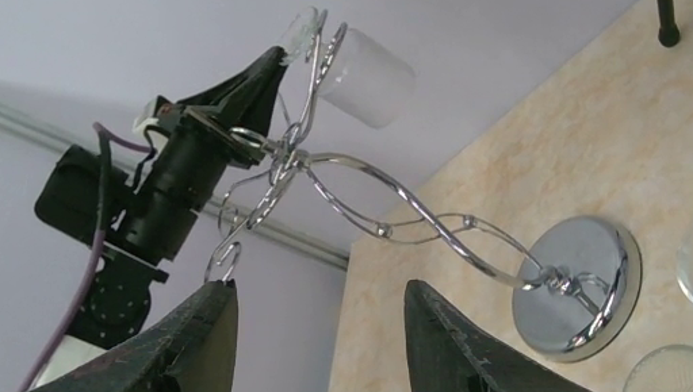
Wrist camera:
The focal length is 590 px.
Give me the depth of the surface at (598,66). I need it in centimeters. It's roughly 69.7 cm from the lens.
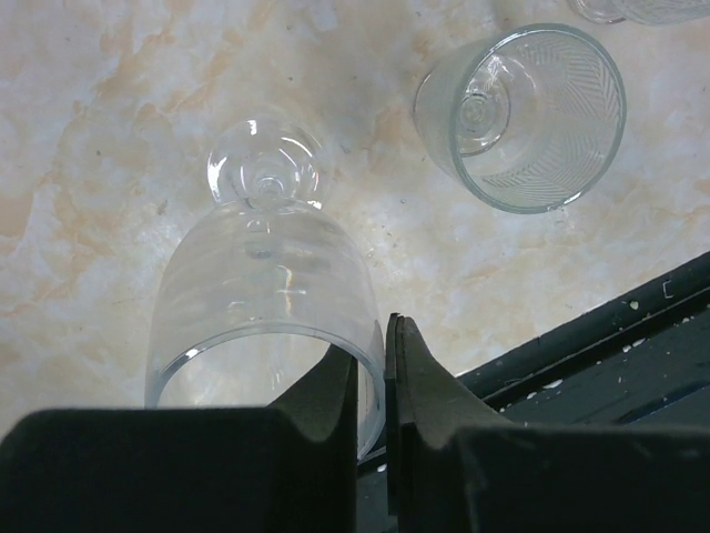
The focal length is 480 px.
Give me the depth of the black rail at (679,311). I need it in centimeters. It's roughly 33.4 cm from the lens.
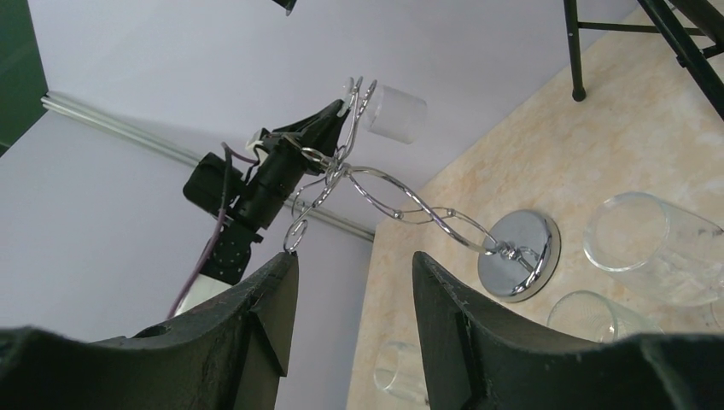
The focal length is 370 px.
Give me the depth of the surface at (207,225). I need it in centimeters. It's roughly 97.0 cm from the lens.
